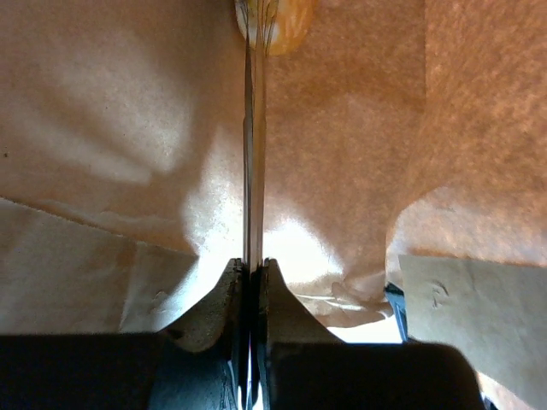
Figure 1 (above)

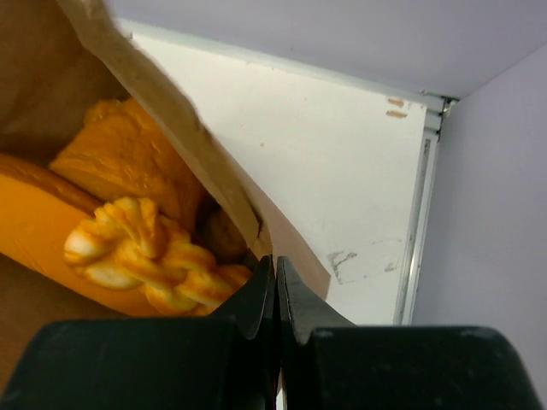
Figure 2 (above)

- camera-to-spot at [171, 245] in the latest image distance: 0.243 m
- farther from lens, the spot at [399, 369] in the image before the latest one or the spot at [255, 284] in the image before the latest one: the spot at [255, 284] in the image before the latest one
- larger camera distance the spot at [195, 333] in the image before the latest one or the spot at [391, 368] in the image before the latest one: the spot at [195, 333] in the image before the latest one
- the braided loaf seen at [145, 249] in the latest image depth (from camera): 0.226 m
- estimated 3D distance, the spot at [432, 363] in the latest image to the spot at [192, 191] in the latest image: 0.258 m
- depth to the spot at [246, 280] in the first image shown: 0.114 m
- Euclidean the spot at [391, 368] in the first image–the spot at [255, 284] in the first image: 0.083 m
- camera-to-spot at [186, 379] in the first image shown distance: 0.043 m
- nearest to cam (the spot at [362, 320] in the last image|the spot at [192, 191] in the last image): the spot at [192, 191] in the last image
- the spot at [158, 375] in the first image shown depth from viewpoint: 0.033 m
